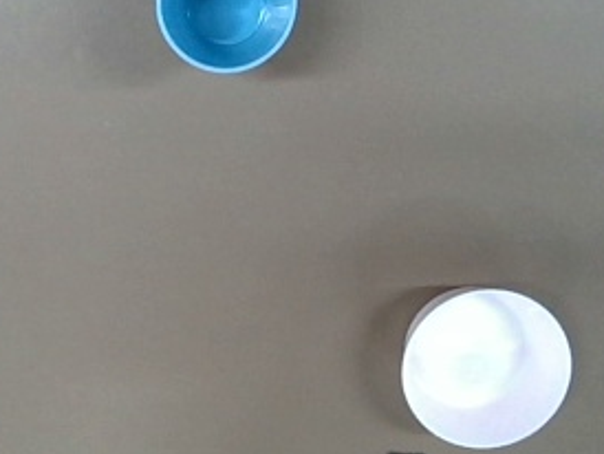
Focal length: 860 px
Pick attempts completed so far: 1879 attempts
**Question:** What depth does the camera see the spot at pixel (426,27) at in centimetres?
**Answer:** 60.8 cm

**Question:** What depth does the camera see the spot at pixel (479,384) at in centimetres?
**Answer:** 66.7 cm

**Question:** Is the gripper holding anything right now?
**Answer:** No, nothing can be seen in the gripper's grasp.

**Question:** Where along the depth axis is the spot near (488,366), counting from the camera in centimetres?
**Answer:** 66.4 cm

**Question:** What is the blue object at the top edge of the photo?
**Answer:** It looks like a blue cup seen from above.

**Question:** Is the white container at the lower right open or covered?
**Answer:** Open at the top

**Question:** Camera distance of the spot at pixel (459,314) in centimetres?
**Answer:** 65.2 cm

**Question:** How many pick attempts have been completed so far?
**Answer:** So far, 1879 pick attempts have been completed.

